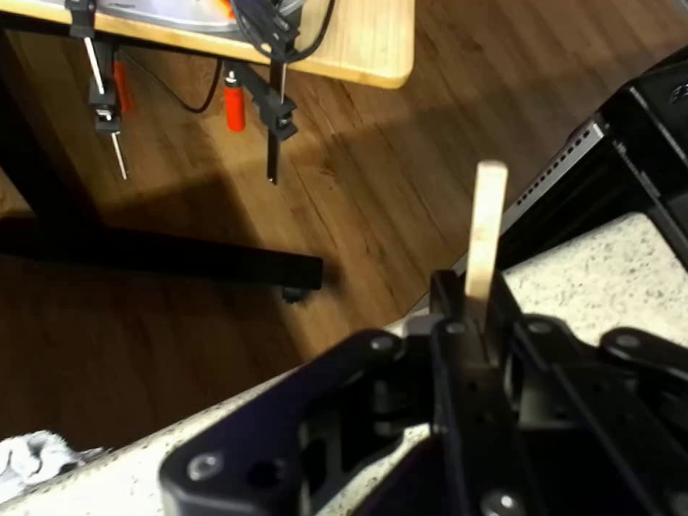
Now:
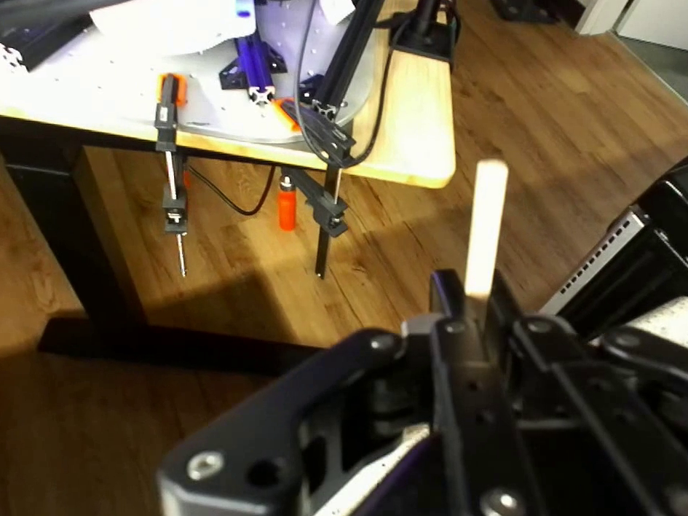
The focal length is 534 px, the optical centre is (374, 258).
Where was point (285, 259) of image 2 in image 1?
[249, 161]
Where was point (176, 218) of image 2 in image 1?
[107, 115]
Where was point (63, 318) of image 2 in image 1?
[15, 218]
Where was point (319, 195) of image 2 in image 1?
[265, 93]
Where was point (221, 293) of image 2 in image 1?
[182, 195]
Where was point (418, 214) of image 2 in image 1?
[390, 115]
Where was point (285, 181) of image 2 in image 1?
[230, 76]
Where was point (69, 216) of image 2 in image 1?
out of view
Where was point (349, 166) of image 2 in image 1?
[294, 61]
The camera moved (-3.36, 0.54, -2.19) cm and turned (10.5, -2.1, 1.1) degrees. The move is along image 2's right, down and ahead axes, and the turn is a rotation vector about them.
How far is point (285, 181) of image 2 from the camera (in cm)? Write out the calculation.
In image 1: (230, 76)
Lens distortion: small
Without the rotation = (230, 76) rotated by (-10.5, 2.1, -1.1) degrees = (254, 183)
Disparity in x = 254 - 285 = -31 px
Pixels from centre = 254 - 374 = -120 px
Depth = (focal length * move right - pixels from centre * move ahead) / disparity = (534 * (-3.36) - (-120) * (-2.19)) / (-31) = (-1794.24 - 262.8) / (-31) = -2057.04 / (-31) = 66.4 cm
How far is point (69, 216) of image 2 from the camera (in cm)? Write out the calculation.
In image 1: out of view, so can't triangulate
Depth ≈ 74.9 cm
